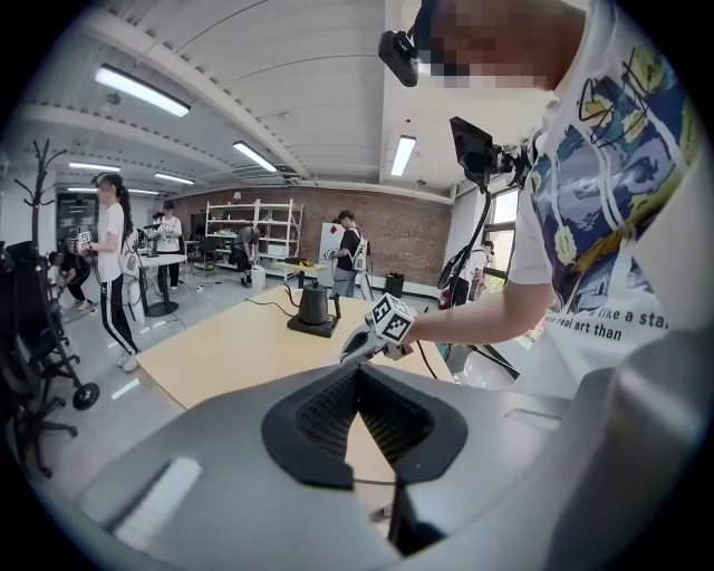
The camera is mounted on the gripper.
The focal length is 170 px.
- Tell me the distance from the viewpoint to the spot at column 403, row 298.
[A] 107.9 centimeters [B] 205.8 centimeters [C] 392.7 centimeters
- [C]
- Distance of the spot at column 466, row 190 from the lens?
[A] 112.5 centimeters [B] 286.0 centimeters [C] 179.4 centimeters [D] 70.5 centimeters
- [B]
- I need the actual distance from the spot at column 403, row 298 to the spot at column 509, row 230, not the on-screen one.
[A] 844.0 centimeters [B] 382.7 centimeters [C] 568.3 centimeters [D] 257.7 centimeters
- [D]
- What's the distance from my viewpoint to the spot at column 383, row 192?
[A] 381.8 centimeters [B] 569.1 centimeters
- [A]
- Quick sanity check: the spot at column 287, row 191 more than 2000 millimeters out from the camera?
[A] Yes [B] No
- [A]
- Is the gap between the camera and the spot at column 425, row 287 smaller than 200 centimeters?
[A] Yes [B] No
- [B]
